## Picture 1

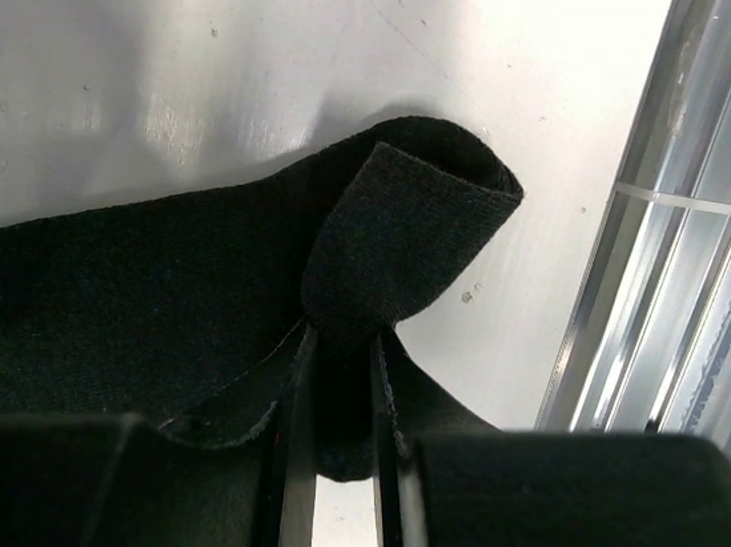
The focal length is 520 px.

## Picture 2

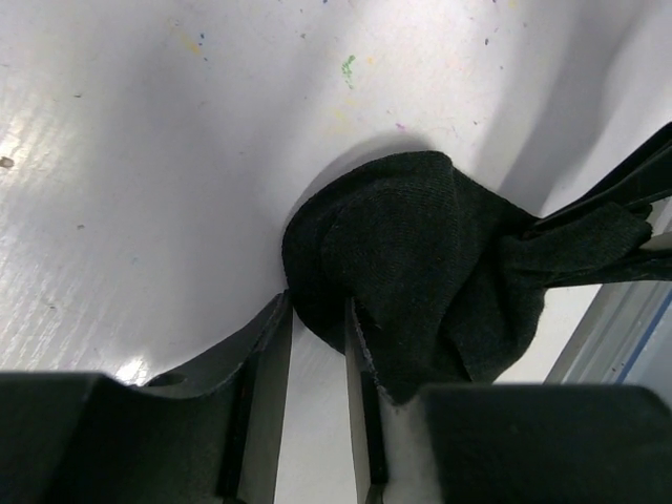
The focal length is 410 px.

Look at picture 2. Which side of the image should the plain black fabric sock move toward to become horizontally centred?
left
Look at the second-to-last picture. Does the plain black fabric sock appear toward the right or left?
left
